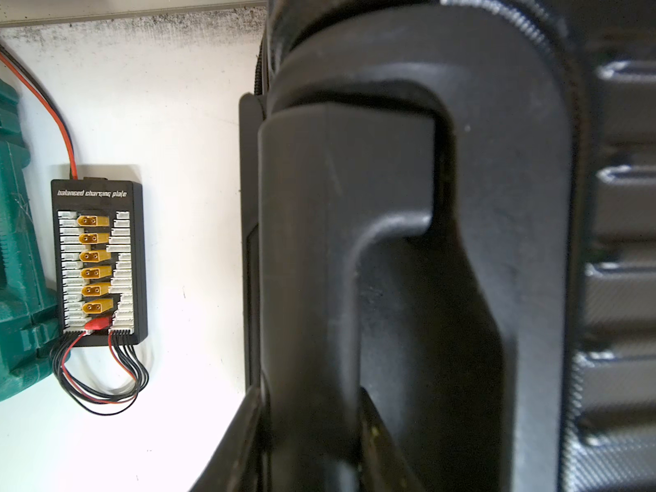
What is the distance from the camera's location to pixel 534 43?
2.73 inches

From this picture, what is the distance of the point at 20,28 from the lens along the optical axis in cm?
21.7

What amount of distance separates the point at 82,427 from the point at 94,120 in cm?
27.2

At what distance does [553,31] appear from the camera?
0.070 metres

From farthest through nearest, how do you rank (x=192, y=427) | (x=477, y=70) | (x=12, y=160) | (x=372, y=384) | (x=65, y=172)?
(x=192, y=427)
(x=65, y=172)
(x=12, y=160)
(x=372, y=384)
(x=477, y=70)

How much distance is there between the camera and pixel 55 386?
0.791 feet

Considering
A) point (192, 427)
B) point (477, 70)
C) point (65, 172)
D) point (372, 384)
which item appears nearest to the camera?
point (477, 70)

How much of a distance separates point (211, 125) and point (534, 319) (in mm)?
270

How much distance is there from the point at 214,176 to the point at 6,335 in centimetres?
19.5

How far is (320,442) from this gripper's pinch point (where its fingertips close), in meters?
0.029

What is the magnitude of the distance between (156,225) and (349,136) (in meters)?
0.246

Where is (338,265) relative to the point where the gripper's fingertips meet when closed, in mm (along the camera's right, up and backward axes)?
(9, 45, 28)

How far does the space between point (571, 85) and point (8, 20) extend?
40.0 centimetres

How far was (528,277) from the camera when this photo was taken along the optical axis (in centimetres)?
7.8

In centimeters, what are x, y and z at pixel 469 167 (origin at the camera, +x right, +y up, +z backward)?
(3.5, 1.9, -7.2)

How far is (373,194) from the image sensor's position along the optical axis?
69mm

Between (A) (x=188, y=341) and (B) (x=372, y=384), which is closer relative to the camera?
(B) (x=372, y=384)

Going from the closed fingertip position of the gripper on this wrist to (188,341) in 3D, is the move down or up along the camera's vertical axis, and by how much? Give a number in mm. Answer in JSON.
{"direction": "down", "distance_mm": 38}

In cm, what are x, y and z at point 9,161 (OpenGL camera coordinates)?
(-25.3, 6.3, -19.8)

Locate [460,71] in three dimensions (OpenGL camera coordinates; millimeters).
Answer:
(31, 39, -68)

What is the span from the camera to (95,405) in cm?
24.9

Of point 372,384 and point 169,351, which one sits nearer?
point 372,384

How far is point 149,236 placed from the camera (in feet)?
0.811

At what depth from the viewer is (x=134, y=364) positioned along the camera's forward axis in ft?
0.769

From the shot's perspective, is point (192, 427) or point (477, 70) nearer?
point (477, 70)

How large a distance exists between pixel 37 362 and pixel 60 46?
25.4 centimetres

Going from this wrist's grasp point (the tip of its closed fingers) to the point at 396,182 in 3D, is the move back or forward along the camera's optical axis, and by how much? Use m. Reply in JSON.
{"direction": "back", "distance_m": 0.025}
